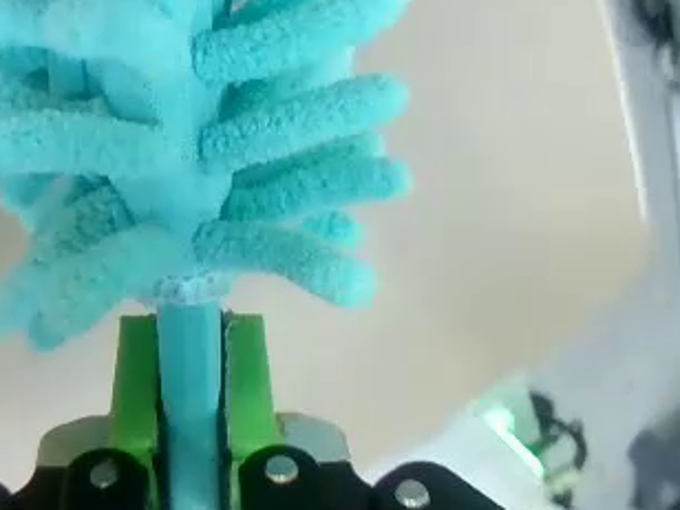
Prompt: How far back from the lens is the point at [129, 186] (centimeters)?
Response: 10.9 cm.

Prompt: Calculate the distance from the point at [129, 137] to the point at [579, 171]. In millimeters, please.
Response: 408 mm.

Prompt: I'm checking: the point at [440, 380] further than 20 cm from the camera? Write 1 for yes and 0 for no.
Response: 1

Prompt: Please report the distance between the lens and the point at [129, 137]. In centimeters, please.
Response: 10.3 cm.

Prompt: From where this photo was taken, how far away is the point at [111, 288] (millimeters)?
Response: 112 mm.

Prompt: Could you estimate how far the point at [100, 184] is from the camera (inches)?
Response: 4.4 in.

